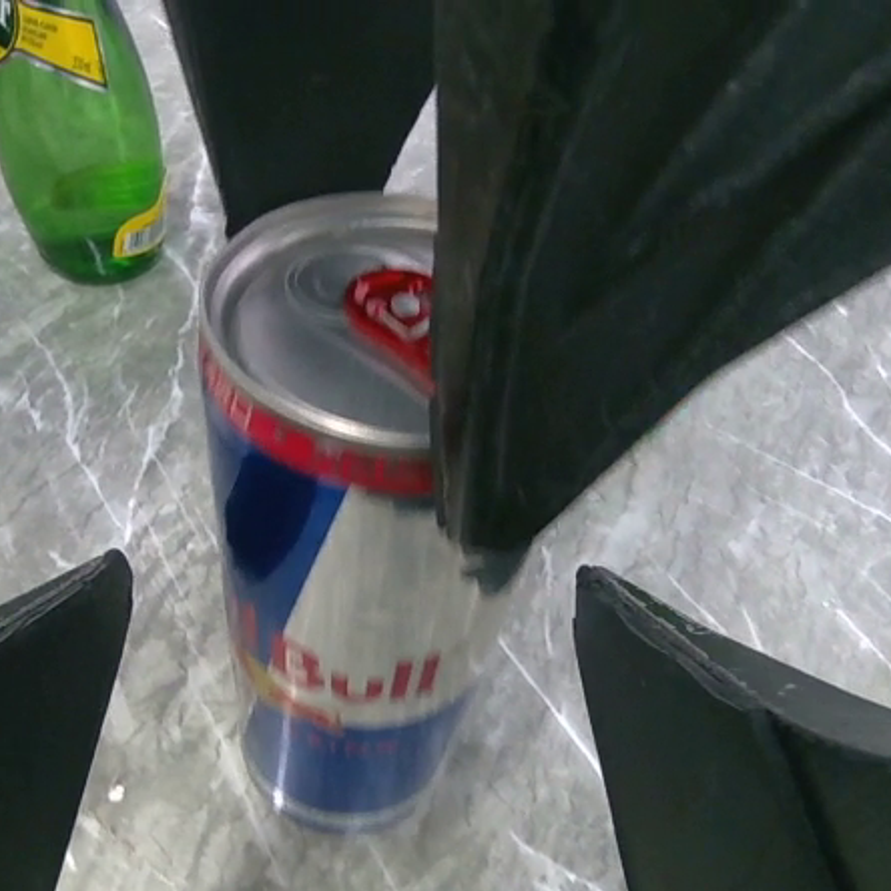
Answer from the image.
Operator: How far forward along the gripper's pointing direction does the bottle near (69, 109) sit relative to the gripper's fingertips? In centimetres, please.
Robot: 22
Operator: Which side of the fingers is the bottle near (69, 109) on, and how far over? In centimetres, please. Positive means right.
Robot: -12
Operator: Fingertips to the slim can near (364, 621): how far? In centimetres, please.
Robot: 4
